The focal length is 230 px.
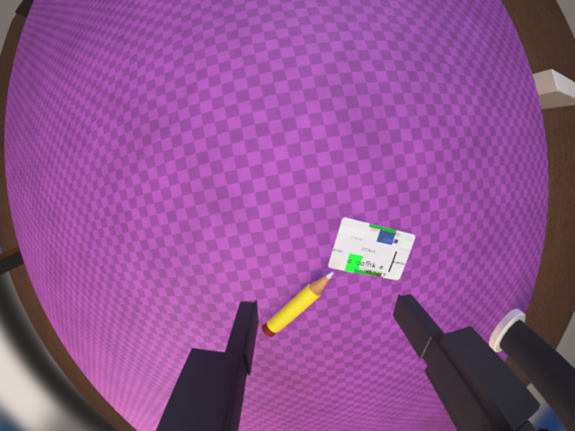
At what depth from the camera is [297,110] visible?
19.4 centimetres

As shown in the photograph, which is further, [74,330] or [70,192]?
[74,330]

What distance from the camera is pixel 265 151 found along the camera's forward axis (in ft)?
0.665

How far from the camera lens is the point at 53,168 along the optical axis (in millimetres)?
211

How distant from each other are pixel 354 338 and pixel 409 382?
0.583 ft

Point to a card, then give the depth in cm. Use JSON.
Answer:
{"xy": [370, 250], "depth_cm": 21.8}

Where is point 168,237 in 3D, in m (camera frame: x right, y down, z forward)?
(-0.131, 0.024, 0.224)

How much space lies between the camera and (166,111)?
0.196 meters

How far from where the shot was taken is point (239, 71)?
186mm

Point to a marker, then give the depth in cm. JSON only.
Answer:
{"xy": [295, 306], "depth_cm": 21.7}

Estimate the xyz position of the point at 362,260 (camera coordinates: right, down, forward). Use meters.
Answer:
(0.077, 0.047, 0.221)

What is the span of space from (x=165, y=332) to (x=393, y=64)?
0.431 m

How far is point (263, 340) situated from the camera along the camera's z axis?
24.8 cm

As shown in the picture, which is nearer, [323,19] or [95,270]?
[323,19]

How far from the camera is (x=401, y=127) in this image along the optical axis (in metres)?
0.192

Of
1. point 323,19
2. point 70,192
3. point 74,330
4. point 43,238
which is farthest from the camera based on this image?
point 74,330

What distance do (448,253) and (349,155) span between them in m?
0.167

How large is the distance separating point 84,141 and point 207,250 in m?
0.231

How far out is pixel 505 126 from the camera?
0.180m
